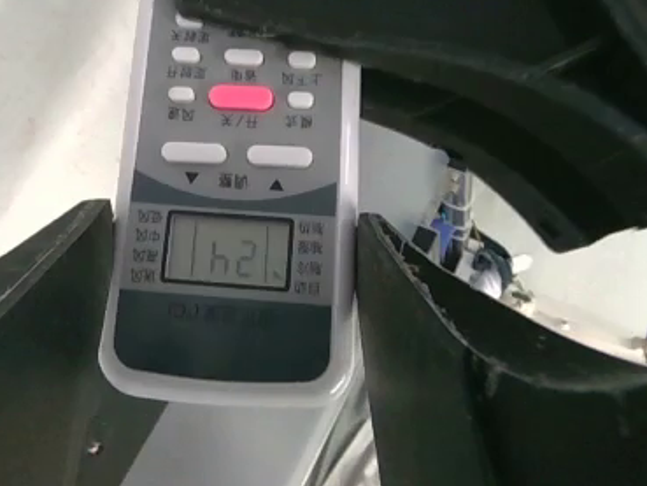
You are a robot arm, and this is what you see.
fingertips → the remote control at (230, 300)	17 millimetres.
